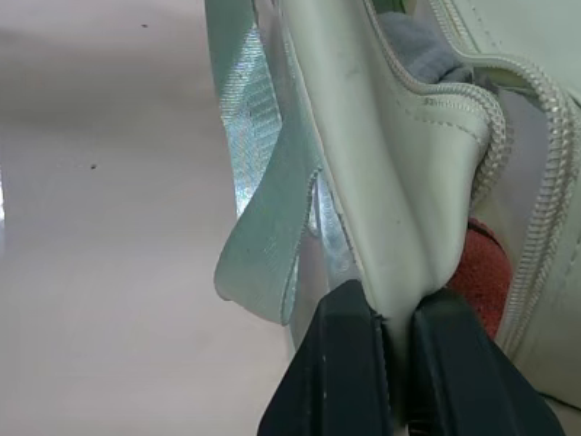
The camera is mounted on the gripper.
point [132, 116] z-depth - 309 millimetres
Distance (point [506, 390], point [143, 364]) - 185 millimetres
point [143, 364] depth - 228 millimetres
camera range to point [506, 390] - 66 millimetres
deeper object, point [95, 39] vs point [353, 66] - Point [95, 39]
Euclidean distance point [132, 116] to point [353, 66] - 238 millimetres
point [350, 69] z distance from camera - 91 millimetres
